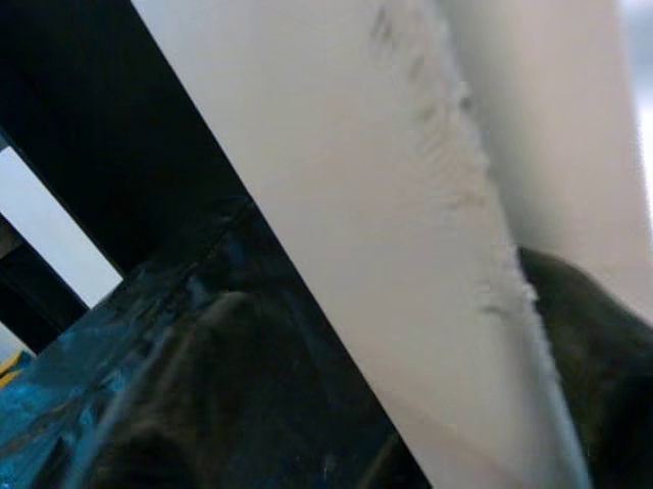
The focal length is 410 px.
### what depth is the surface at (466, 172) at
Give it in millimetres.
74 mm

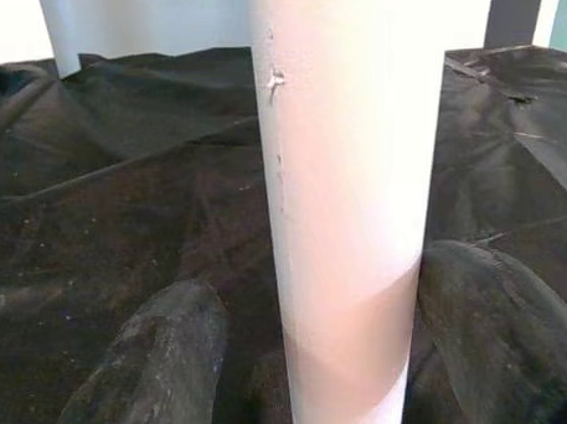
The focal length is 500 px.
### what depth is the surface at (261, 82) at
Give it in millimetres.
79 mm

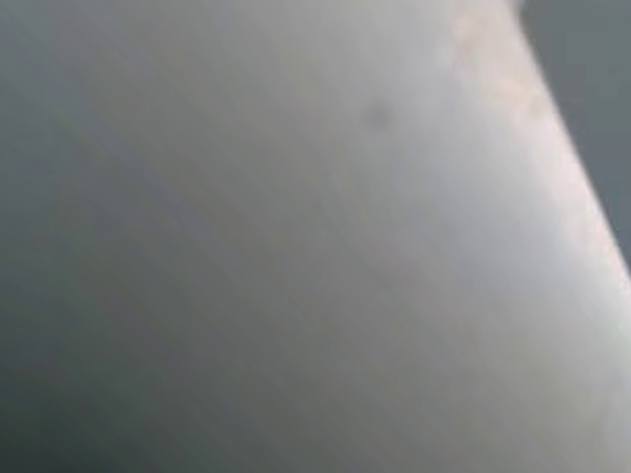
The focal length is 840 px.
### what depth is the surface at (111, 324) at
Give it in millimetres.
52 mm

